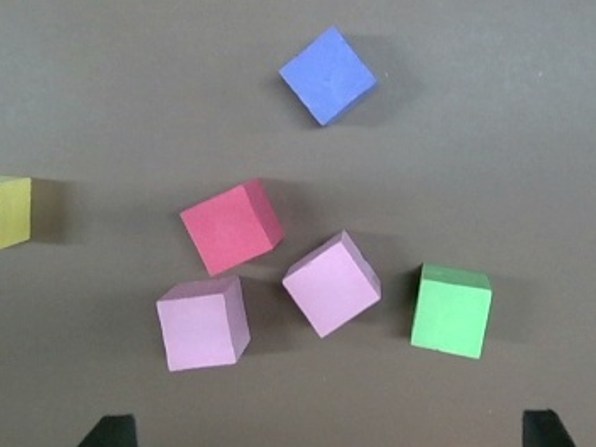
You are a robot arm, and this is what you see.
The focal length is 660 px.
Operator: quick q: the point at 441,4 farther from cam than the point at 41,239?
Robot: no
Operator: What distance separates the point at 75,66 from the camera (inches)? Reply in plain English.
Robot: From where the picture was taken, the point at 75,66 is about 24.3 inches away.
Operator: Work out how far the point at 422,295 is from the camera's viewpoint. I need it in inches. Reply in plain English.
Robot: From the viewpoint of this photo, the point at 422,295 is 21.7 inches away.
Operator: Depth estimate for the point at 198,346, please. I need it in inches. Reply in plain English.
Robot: The point at 198,346 is at a depth of 22.7 inches.
